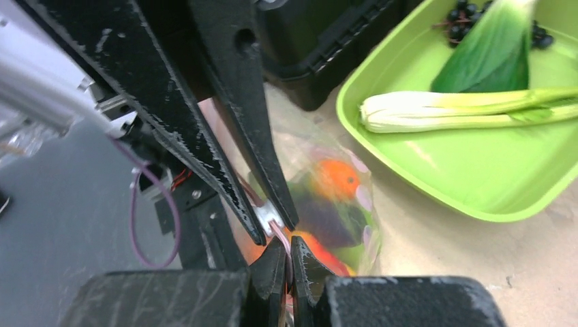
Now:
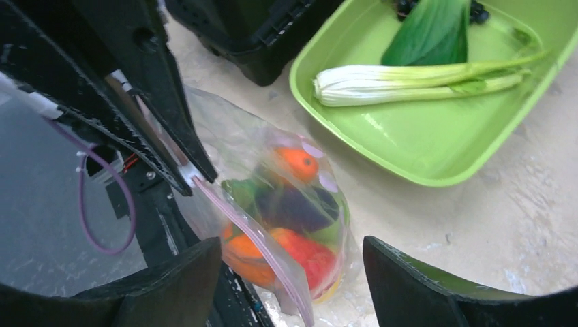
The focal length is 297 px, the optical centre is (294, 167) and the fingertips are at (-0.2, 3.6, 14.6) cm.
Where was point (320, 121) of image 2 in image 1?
[366, 147]
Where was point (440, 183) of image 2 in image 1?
[499, 218]
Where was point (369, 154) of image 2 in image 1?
[416, 182]
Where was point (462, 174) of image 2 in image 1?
[526, 210]
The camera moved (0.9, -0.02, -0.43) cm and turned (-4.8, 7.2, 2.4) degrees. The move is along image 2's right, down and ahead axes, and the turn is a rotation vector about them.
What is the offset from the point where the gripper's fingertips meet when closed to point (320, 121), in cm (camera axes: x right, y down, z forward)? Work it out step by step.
Match in image 1: (366, 147)
Lens distortion: small
With the camera's turn undone = (366, 147) rotated by (4.8, -7.2, -2.4) degrees = (327, 120)
Shift in x = 327 − 320 = 7 px, too small to triangulate
Depth by eye ≈ 38.5 cm
Right of the camera = (x − centre x) × depth ÷ focal length = (320 − 294) × 38.5 ÷ 297 = 3.4 cm
Down from the camera = (y − centre y) × depth ÷ focal length = (121 − 167) × 38.5 ÷ 297 = -6.0 cm
From the fingertips = (right, down, depth) − fingertips = (3.4, -6.0, 38.5) − (-0.2, 3.6, 14.6) = (3.6, -9.6, 23.9) cm
Between the fingers? no
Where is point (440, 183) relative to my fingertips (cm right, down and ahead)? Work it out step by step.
Match in image 1: (499, 218)
Lens distortion: small
With the camera's turn undone = (499, 218) rotated by (4.8, -7.2, -2.4) degrees = (448, 183)
Shift in x = 448 − 440 = 8 px, too small to triangulate
Depth by eye ≈ 33.3 cm
Right of the camera ≈ 16.6 cm
Down from the camera ≈ 1.8 cm
From the fingertips = (right, down, depth) − fingertips = (16.6, 1.8, 33.3) − (-0.2, 3.6, 14.6) = (16.8, -1.8, 18.7) cm
Between the fingers? no
